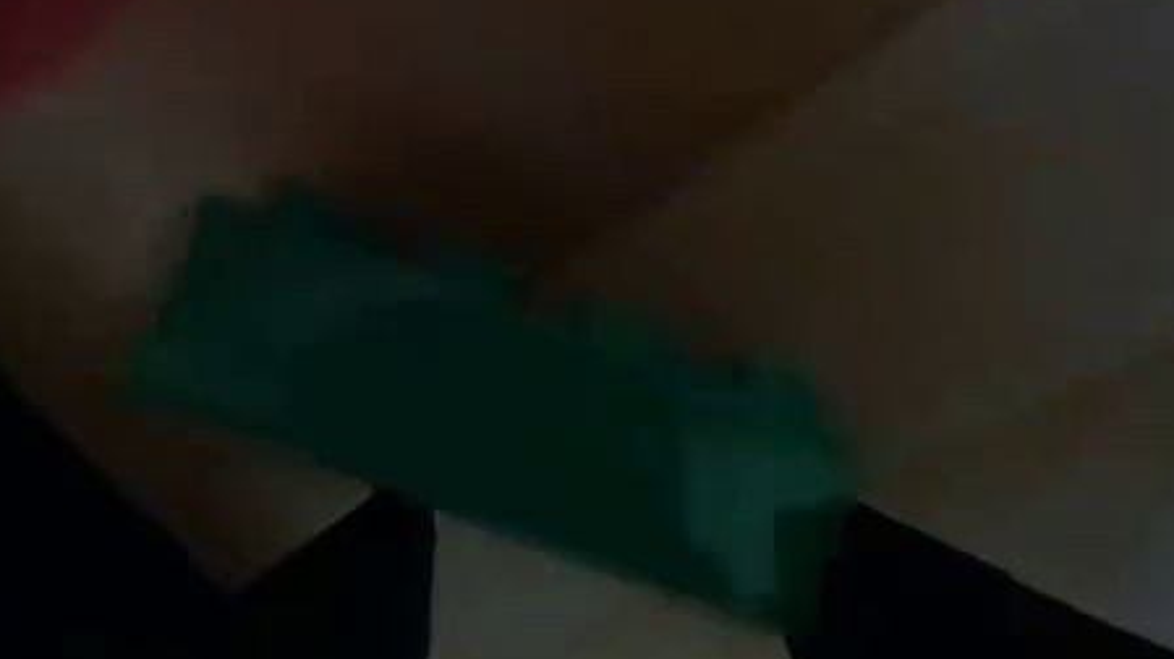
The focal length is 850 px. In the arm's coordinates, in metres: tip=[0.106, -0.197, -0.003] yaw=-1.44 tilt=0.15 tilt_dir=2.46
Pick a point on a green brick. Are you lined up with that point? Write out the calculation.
Green brick: pixel (500, 417)
Spot straight below the gripper: (608, 470)
Offset right in the image ~ -0.010 m
Offset up in the image ~ 0.022 m
Image right, in the arm's axes = (cos(yaw), sin(yaw)) = (cos(-1.44), sin(-1.44)) = (0.130, -0.991)
Image up, in the arm's axes = (-sin(yaw), cos(yaw)) = (0.991, 0.130)
Move = offset right * image right + offset up * image up = -0.010 * (0.130, -0.991) + 0.022 * (0.991, 0.130) = (0.021, 0.013) m
New position = tip + move = (0.106, -0.197) + (0.021, 0.013) = (0.127, -0.184) m
Length of the move = sqrt(0.021**2 + 0.013**2) = 0.025 m
Lined up (within 0.02 m)? 0.025 >= 0.02, so no
